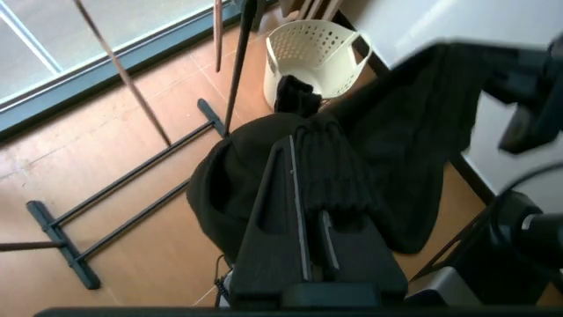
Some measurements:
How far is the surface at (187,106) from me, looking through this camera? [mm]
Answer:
1341
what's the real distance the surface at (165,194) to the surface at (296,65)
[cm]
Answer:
90.3
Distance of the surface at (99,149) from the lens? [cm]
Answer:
119.6
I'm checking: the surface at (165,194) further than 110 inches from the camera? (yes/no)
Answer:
no
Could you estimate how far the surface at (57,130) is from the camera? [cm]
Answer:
117.9
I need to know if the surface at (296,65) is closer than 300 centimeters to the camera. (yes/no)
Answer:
yes
